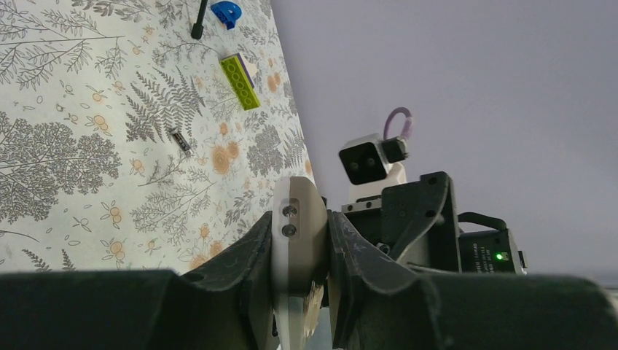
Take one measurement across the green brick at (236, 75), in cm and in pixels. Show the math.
True size ≈ 9.5 cm
Edge pixels: (228, 57), (253, 108)
Size in the image = √((253 - 228)² + (108 - 57)²) = 57 px
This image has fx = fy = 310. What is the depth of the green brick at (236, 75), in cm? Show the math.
Depth = focal length × true size / size in the image = 310 × 9.5 / 57 = 51.7 cm
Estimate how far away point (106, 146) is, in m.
0.33
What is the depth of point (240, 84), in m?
0.55
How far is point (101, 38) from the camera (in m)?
0.34
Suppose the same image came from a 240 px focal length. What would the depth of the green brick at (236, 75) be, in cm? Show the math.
Depth = focal length × true size / size in the image = 240 × 9.5 / 57 = 40.0 cm
